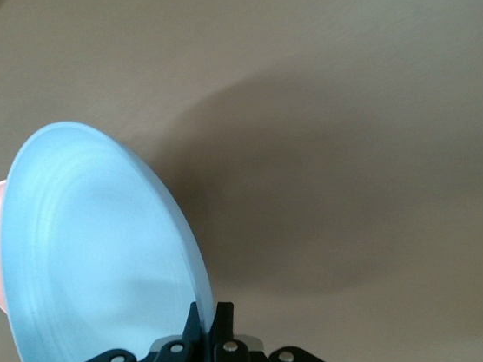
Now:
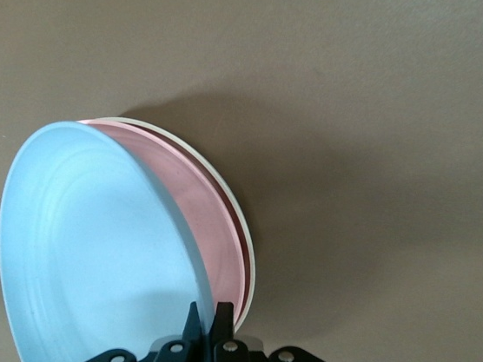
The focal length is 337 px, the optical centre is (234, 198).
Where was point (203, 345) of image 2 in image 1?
on the gripper
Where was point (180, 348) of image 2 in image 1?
on the gripper
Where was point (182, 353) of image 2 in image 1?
on the gripper
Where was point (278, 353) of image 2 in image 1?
on the gripper
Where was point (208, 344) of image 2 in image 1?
on the gripper
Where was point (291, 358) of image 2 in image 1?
on the gripper
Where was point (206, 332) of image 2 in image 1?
on the gripper
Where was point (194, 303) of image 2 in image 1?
on the gripper
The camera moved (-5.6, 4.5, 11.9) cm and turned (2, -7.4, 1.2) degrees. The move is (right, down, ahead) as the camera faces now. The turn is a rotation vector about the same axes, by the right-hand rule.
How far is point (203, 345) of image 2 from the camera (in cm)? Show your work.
Match in image 1: it moves with the camera, so can't triangulate
Depth ≈ 13.1 cm
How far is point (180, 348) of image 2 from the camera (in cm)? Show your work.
Match in image 1: it moves with the camera, so can't triangulate
Depth ≈ 11.6 cm
